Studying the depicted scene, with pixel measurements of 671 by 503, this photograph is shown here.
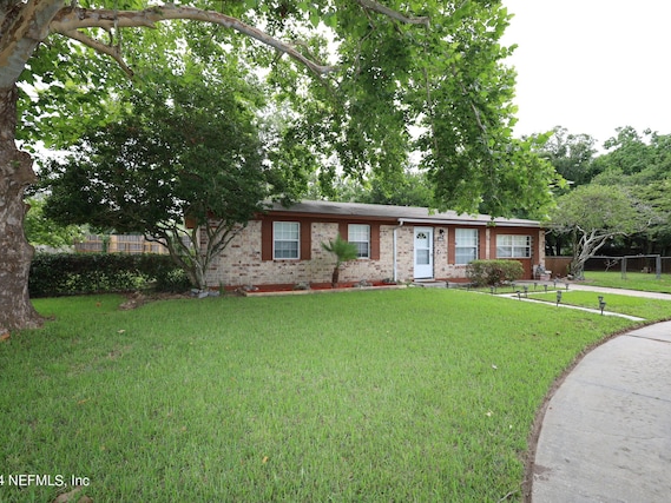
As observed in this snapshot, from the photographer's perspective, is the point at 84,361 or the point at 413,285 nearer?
the point at 84,361

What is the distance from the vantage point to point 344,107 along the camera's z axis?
847 centimetres

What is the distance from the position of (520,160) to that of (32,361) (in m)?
8.33

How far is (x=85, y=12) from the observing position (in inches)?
221

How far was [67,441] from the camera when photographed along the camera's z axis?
2364mm

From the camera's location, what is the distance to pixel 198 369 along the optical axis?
3830mm

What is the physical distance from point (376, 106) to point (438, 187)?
2.47m

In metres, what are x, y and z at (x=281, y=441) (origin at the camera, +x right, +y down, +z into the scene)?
(-0.39, 1.35, 2.42)

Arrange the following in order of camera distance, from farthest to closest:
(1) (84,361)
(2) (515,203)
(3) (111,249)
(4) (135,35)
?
1. (3) (111,249)
2. (4) (135,35)
3. (2) (515,203)
4. (1) (84,361)

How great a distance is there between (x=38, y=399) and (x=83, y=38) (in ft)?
21.0

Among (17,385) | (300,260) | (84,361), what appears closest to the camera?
(17,385)

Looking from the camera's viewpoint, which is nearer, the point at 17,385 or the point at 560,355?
the point at 17,385

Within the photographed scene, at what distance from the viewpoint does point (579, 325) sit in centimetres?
628

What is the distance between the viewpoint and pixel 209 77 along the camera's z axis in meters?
9.72

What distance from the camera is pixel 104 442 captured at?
7.78ft

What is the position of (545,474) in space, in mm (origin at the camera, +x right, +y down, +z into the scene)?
(1358, 1441, 2173)

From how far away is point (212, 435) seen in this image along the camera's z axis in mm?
2473

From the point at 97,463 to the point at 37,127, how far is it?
9449 millimetres

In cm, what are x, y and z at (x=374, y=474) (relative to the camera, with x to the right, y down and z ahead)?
(24, 137, 208)

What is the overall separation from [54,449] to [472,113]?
759 cm

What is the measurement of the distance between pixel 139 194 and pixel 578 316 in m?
10.3

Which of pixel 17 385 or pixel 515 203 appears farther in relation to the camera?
pixel 515 203

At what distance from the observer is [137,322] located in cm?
605
